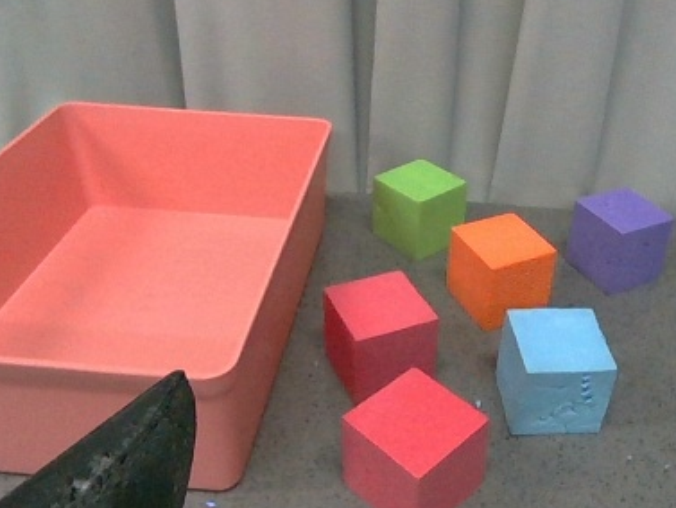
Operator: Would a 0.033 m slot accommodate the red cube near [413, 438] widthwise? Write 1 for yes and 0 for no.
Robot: 0
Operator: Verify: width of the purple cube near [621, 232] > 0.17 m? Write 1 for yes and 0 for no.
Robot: 0
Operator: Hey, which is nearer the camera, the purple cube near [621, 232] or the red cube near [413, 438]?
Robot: Closer: the red cube
